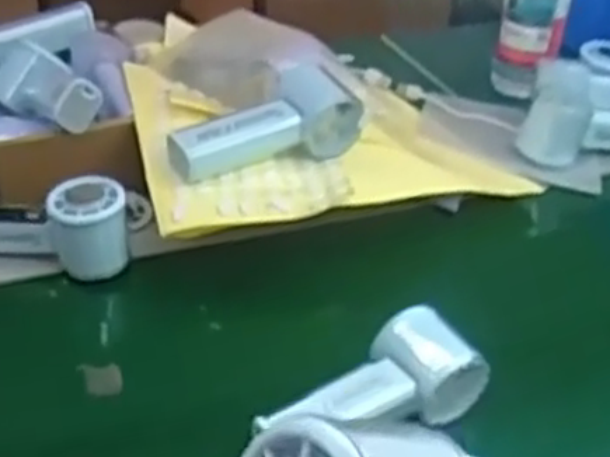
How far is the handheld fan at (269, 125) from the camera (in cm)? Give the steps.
Opposite edges: (167, 140), (363, 105)
Physical span ≈ 15.7 cm
Span in pixels = √((363 − 167)² + (140 − 105)²) = 199 px
Focal length ≈ 1000 px
Depth = focal length × physical span / span in pixels = 1000 × 15.7 / 199 = 78.9 cm
